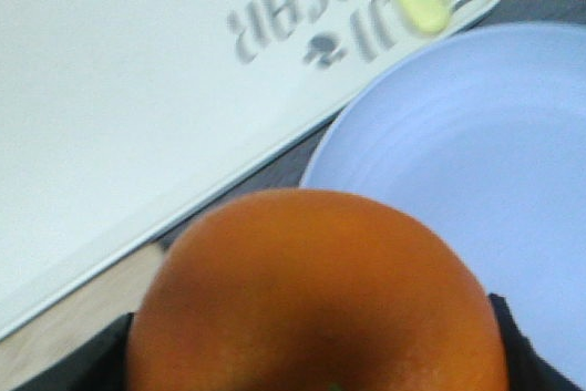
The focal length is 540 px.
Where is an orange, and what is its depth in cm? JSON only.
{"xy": [317, 384], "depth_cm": 8.0}
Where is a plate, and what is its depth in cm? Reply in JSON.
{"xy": [524, 137], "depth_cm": 27.2}
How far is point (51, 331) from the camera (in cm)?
22.3
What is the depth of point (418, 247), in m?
0.094
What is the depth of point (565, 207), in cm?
26.1
